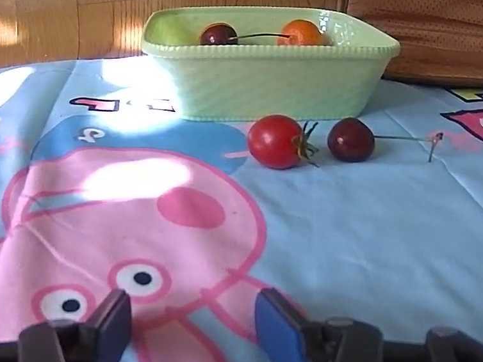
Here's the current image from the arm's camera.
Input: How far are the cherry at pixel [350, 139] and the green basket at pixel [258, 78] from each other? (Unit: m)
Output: 0.07 m
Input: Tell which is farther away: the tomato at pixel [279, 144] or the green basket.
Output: the green basket
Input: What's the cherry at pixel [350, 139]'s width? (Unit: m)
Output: 0.03 m
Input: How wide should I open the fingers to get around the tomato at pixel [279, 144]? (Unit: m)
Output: 0.03 m
